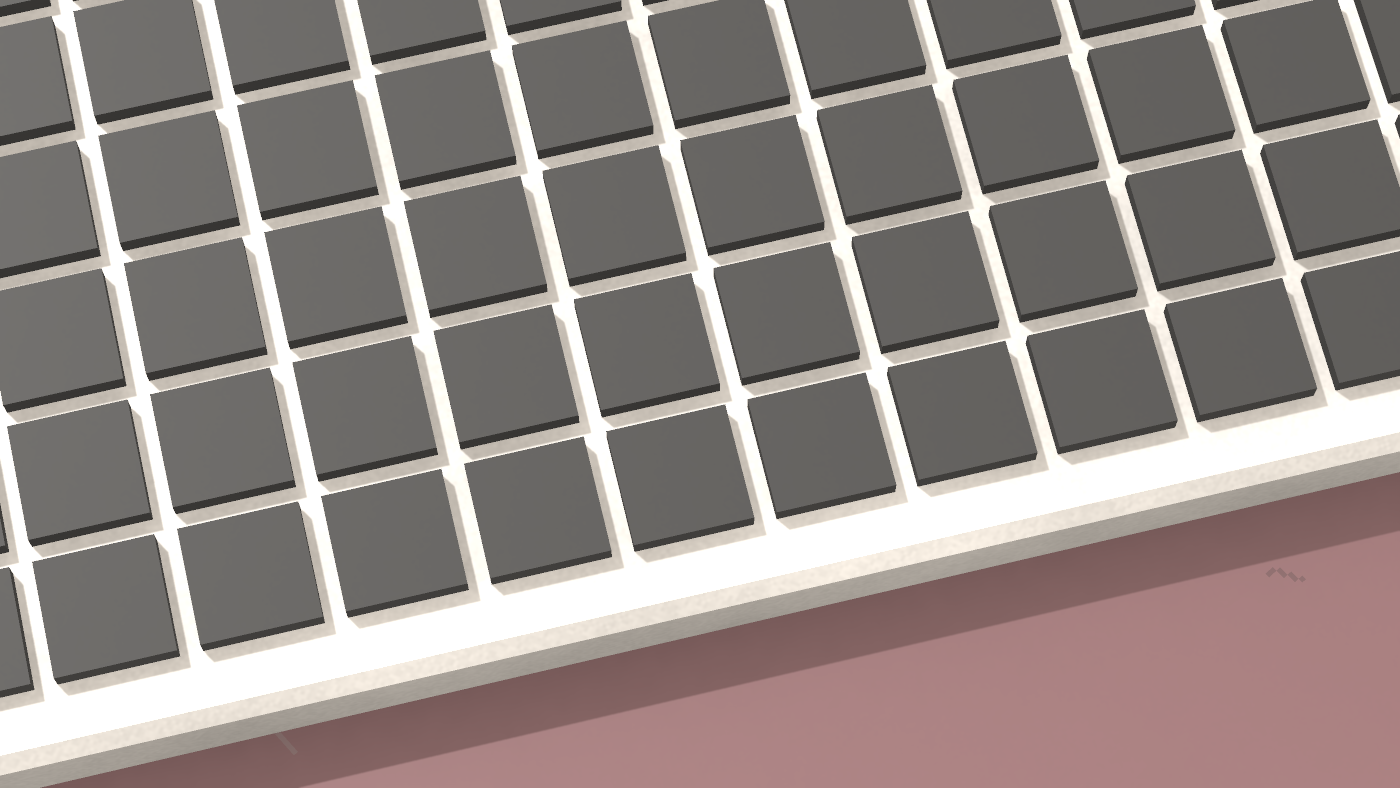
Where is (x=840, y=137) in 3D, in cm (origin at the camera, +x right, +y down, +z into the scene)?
(1.9, -3.4, 48.3)

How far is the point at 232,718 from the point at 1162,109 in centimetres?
14.8

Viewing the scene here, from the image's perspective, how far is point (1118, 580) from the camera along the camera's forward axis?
48.0cm

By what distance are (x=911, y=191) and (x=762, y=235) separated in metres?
0.021

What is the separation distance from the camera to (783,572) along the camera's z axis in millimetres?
465

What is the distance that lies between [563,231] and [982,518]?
68mm

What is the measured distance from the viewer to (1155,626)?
47.7 cm

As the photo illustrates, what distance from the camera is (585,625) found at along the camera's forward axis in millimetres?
464

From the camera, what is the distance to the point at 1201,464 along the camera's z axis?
470 mm

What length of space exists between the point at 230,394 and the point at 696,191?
6.8cm

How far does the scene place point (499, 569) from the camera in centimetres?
46.2

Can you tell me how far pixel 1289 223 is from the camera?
47.8 cm

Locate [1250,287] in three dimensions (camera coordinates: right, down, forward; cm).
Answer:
(7.3, -1.4, 47.5)

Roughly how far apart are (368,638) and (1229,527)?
11.6 centimetres

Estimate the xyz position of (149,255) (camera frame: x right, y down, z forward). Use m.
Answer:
(-0.074, -0.019, 0.480)

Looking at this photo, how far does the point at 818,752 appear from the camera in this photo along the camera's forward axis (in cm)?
47.2

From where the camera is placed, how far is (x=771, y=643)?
47.7cm

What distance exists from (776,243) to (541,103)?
0.122 ft
